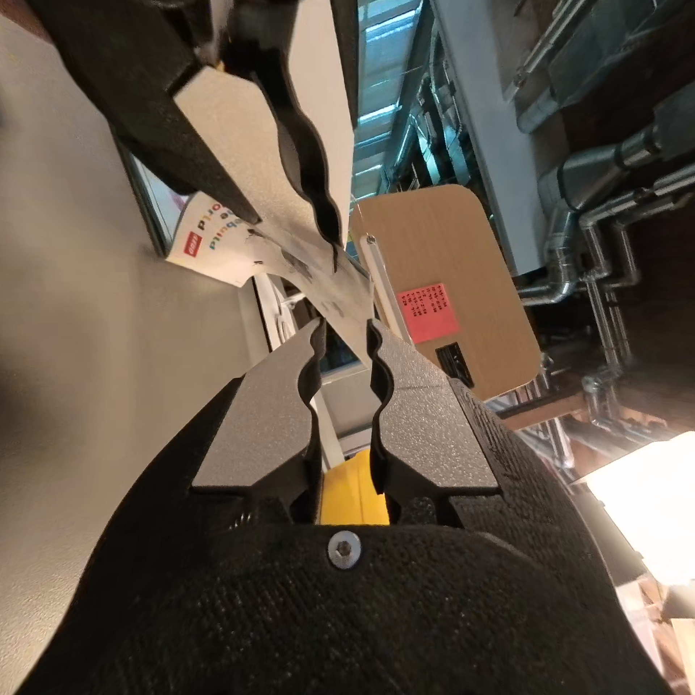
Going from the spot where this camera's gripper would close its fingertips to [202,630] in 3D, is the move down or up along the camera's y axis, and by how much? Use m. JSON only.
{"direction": "down", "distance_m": 0.054}

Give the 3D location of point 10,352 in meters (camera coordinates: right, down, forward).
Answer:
(-0.102, 0.002, 0.088)

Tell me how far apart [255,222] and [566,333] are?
400.7cm

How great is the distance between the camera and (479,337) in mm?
440

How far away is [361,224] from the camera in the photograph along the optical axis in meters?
0.426

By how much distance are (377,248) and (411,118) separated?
207.46 inches

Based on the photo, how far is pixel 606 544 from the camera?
2.110 feet

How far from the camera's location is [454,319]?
1.427 feet

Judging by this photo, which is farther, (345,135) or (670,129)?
(670,129)

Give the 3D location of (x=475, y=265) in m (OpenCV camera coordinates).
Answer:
(0.201, -0.130, 0.459)

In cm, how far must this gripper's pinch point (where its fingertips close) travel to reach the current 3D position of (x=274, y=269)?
7.6

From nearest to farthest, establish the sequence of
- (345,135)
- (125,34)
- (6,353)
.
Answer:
(125,34)
(6,353)
(345,135)

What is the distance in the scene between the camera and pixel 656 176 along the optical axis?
6.446ft

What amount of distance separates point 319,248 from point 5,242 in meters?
0.109

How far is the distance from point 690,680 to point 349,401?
15.728ft

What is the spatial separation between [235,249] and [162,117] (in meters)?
0.163

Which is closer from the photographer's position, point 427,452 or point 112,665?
point 112,665

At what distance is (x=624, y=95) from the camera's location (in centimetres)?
226.1

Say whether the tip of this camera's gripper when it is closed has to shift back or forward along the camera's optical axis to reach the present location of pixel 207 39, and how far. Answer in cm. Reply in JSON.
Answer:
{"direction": "back", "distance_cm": 7.7}

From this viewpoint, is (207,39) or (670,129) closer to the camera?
(207,39)

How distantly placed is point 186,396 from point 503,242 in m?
3.208

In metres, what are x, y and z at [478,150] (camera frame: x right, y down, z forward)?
(1.195, -1.796, 2.662)

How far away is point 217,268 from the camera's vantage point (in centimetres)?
24.1

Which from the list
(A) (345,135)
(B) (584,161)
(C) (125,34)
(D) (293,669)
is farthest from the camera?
(B) (584,161)

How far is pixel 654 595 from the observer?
10.237 ft

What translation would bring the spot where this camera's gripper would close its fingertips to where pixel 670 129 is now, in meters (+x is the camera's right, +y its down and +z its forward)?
(1.800, -1.202, 1.470)

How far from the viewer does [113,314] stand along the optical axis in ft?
0.432
